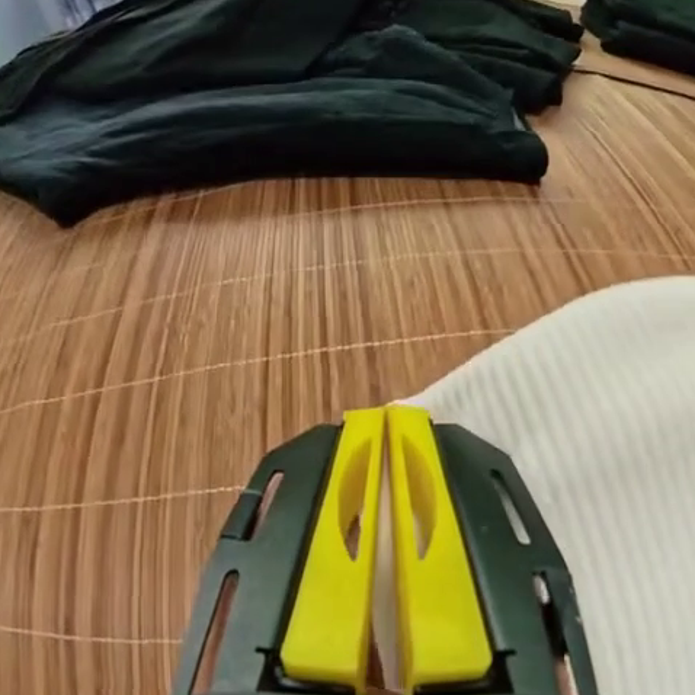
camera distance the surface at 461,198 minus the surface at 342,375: 76 mm.
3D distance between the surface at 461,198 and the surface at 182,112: 241 mm.
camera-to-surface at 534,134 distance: 290 mm.
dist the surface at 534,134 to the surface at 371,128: 129 mm.
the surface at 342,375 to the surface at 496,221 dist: 159 mm.
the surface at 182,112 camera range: 312 mm.
